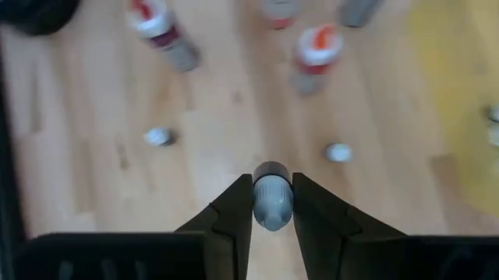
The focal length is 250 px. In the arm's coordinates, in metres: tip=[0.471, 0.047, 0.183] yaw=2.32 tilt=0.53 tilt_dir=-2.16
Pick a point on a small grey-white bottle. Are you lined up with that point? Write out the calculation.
Small grey-white bottle: at (272, 194)
Going straight down, the gripper lands at: (274, 186)
Gap right in the image: about 0.000 m
Gap up in the image: about -0.003 m
Image right, in the arm's axes = (cos(yaw), sin(yaw)) = (cos(2.32), sin(2.32)) = (-0.681, 0.732)
Image up, in the arm's axes = (-sin(yaw), cos(yaw)) = (-0.732, -0.681)
Move = gap right * image right + gap up * image up = 0.000 * (-0.681, 0.732) + (-0.003) * (-0.732, -0.681) = (0.002, 0.002) m
Target = tip + move = (0.471, 0.047) + (0.002, 0.002) = (0.473, 0.049) m
Distance to move = sqrt(0.002^2 + 0.002^2) = 0.003 m
Lined up (within 0.02 m)? 0.003 < 0.02, so yes
